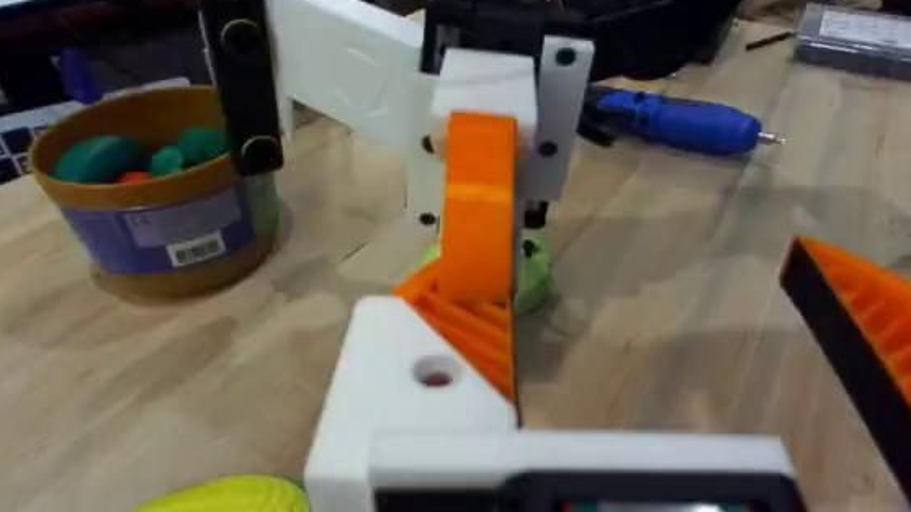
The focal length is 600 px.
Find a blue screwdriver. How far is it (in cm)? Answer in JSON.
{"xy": [699, 126], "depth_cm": 56.3}
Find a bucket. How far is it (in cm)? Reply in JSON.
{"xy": [175, 233], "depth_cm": 37.0}
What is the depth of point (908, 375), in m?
0.12
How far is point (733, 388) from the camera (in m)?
0.35
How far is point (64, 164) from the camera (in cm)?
38.4
